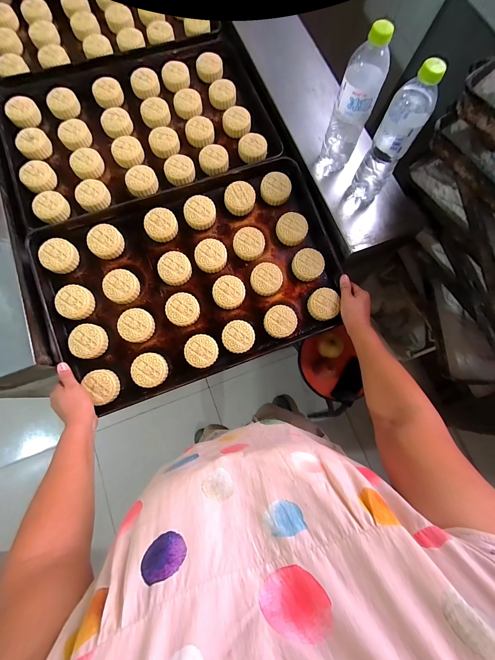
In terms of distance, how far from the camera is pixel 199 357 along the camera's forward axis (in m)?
0.527

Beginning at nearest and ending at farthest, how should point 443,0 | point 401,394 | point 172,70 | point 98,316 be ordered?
point 401,394 → point 98,316 → point 172,70 → point 443,0

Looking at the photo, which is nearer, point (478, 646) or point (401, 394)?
point (478, 646)

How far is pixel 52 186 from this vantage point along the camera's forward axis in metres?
0.601

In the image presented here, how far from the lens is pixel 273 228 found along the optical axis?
23.71 inches

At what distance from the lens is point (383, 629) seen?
0.514 feet

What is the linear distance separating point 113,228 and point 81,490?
468 millimetres

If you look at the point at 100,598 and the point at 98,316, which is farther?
the point at 98,316

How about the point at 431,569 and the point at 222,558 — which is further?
the point at 222,558

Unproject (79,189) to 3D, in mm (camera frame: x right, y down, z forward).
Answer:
(-363, -302, 575)

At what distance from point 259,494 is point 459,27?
4.594 ft

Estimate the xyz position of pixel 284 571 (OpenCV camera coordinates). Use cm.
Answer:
(2.8, 18.0, 19.9)

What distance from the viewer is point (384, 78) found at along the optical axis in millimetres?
430

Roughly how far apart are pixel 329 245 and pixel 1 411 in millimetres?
1677

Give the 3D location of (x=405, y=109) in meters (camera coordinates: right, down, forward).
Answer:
(0.241, -0.337, 0.407)

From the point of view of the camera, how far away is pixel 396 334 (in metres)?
1.023

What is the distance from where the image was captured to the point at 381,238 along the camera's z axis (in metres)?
0.562

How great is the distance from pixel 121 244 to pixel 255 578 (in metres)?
0.582

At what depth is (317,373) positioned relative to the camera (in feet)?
2.964

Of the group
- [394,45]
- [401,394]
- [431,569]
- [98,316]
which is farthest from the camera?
[394,45]

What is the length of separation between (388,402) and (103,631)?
36.1cm

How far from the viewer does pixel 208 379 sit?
4.422ft

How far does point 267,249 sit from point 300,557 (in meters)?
0.533
